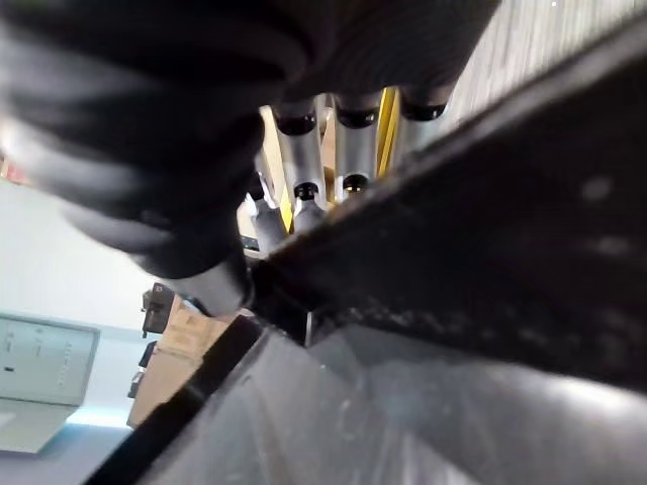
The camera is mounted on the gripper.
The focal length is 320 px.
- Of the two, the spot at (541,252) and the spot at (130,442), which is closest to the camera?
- the spot at (541,252)
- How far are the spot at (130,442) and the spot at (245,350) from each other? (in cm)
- 5 centimetres
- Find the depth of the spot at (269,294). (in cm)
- 11 centimetres
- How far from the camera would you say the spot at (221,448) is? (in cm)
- 9 centimetres
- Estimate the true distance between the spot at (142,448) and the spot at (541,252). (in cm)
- 12 centimetres
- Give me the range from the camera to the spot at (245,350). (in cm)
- 12 centimetres
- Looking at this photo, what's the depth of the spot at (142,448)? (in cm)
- 10 centimetres
